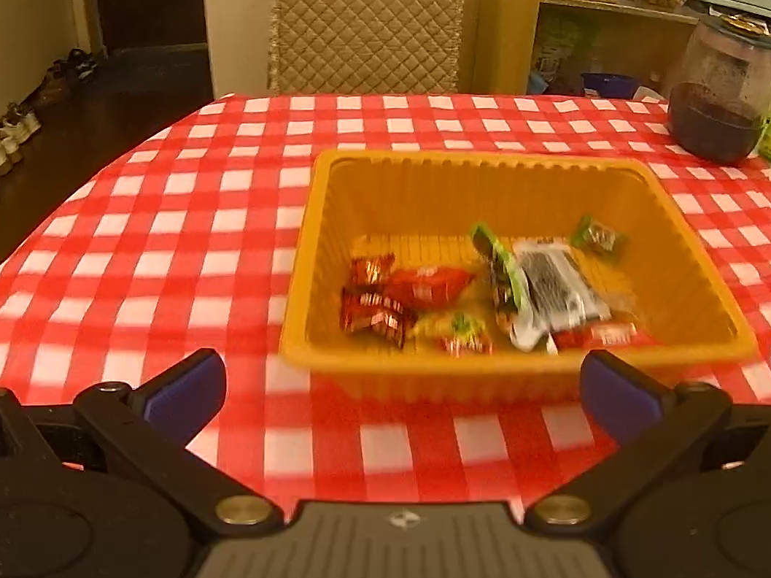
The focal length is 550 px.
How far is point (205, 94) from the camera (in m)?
2.418
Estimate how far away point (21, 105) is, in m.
2.133
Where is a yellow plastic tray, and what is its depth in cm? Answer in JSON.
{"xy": [416, 206], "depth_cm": 43.3}
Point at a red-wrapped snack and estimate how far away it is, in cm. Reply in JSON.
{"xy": [419, 288], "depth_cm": 35.9}
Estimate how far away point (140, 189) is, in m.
0.475
